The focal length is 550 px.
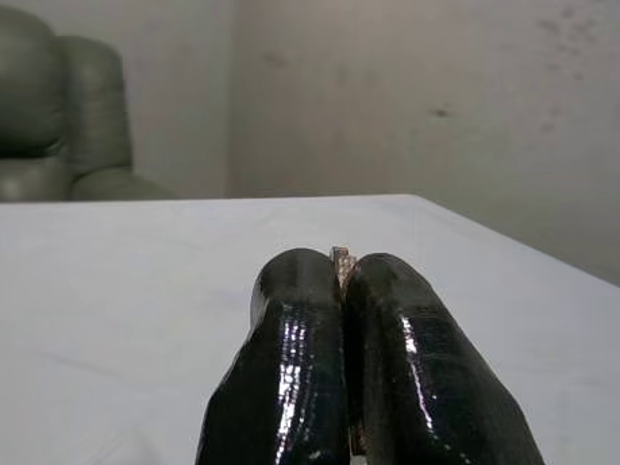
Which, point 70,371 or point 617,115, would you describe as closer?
point 70,371

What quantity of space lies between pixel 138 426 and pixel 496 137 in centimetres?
73.1

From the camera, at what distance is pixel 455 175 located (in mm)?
921

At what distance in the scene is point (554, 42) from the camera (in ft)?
2.609

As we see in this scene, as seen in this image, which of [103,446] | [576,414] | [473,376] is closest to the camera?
[473,376]

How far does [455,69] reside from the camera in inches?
35.60

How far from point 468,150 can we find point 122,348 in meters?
0.692

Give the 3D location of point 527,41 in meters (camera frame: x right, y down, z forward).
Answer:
(0.326, -0.287, 0.817)

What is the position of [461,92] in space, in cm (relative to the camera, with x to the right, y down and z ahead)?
(25.0, -23.2, 90.1)

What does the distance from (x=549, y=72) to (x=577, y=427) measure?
24.09 inches

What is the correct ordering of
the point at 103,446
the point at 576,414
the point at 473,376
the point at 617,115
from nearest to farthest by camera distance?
the point at 473,376
the point at 103,446
the point at 576,414
the point at 617,115

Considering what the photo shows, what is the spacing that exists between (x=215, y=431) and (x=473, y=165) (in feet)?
2.912

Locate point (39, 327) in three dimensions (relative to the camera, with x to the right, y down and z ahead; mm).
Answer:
(-186, 66, 374)

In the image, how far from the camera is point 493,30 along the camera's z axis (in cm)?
84.8

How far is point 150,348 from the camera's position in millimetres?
367

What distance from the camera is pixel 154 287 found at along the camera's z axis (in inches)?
17.86

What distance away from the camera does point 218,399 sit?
64mm

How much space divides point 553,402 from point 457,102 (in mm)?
639

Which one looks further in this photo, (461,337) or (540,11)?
(540,11)

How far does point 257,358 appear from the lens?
0.216ft

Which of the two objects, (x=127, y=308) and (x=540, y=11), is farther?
(x=540, y=11)

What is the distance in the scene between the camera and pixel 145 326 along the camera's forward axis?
39.2 cm

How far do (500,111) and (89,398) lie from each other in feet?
2.435
